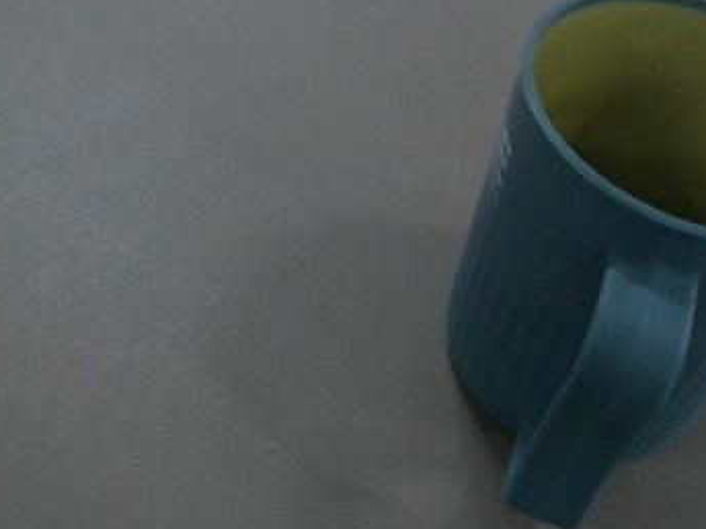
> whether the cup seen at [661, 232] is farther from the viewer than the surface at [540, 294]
Nope.
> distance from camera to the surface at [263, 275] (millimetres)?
279 millimetres.
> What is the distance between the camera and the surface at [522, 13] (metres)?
0.376 metres.
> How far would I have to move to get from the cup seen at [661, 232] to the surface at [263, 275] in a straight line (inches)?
5.2 inches.
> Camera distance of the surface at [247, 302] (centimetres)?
27.3 centimetres.
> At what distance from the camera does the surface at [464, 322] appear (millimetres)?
251 millimetres.
